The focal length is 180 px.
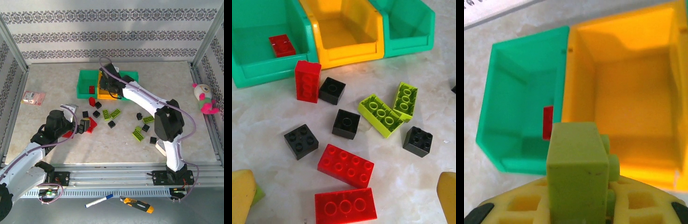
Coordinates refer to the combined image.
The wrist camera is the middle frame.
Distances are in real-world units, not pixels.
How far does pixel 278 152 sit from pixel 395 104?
0.620 ft

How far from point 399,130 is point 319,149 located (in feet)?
0.417

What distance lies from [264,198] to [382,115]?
0.188 m

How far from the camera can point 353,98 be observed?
0.994ft

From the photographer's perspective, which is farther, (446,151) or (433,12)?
(433,12)

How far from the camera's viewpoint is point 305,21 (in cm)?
26.4

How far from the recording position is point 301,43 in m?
0.309

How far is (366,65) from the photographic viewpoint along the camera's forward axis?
35.4 centimetres

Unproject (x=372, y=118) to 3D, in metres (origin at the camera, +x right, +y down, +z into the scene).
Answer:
(0.041, 0.009, 0.265)

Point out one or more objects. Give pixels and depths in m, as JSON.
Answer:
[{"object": "red rectangular brick", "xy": [345, 205], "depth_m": 0.195}]

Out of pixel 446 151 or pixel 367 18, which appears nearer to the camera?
pixel 446 151

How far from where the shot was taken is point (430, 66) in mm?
383

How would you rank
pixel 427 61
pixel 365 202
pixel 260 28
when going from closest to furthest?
pixel 365 202 < pixel 260 28 < pixel 427 61

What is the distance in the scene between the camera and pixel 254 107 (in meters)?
0.266

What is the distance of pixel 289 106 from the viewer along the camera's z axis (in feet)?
0.905

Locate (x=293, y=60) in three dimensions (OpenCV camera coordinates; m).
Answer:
(-0.074, -0.076, 0.270)

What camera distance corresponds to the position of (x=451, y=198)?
0.083 meters

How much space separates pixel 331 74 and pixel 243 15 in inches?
7.72
